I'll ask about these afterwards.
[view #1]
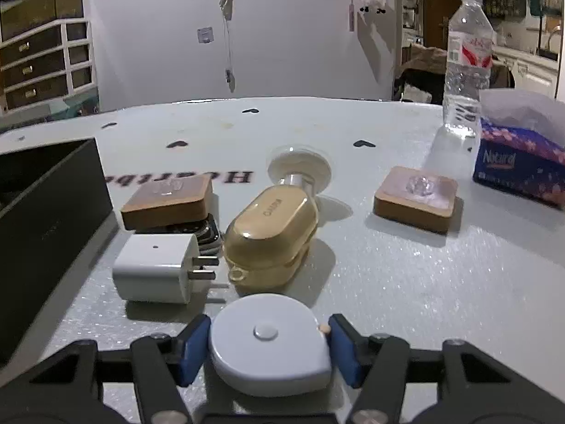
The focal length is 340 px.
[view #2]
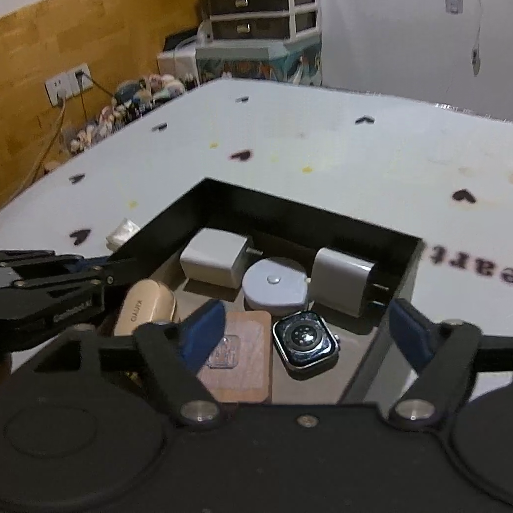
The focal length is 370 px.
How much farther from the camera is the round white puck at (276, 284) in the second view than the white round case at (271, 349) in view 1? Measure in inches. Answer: 6.3 inches
